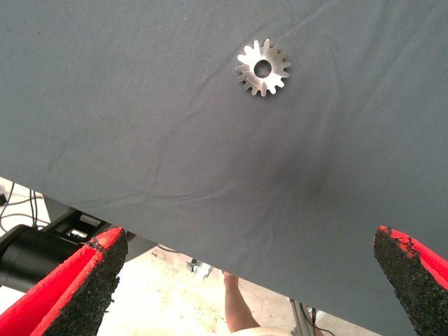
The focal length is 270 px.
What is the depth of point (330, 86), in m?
0.286
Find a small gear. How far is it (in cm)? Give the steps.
Pixel: (264, 54)
Edges: (245, 47), (277, 86)
Size in pixels = √((277 - 245)² + (86 - 47)²) = 50 px
Physical size ≈ 5.1 cm
Depth = focal length · physical size / size in pixels = 270 · 5.1 / 50 = 27.5 cm
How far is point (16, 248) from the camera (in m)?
0.550
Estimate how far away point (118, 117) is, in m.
0.300
